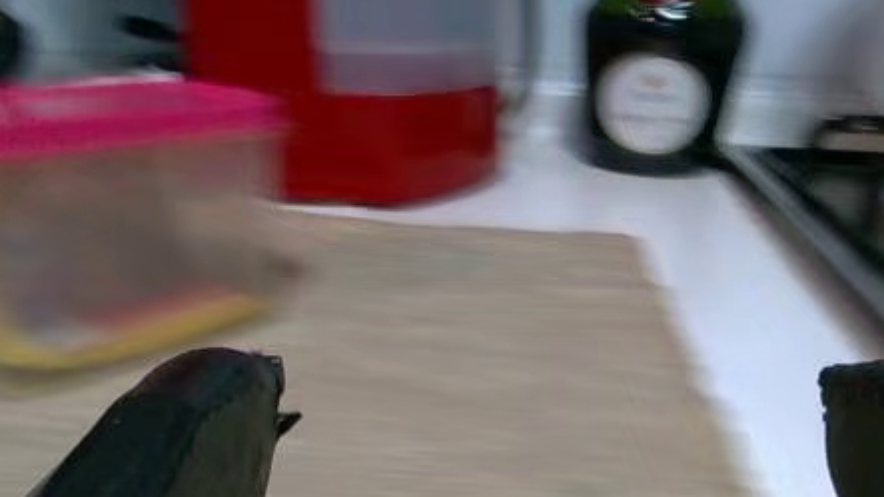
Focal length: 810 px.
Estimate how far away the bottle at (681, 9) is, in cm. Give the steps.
Actual span ~ 8.3 cm
Edge pixels: (591, 8), (741, 10)
Span in pixels = sqrt((741 - 591)**2 + (10 - 8)**2) = 150 px
Depth = focal length * actual span / span in pixels = 810 * 8.3 / 150 = 44.8 cm
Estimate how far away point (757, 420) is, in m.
0.20
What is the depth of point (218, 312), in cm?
23.4
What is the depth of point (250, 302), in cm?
24.4
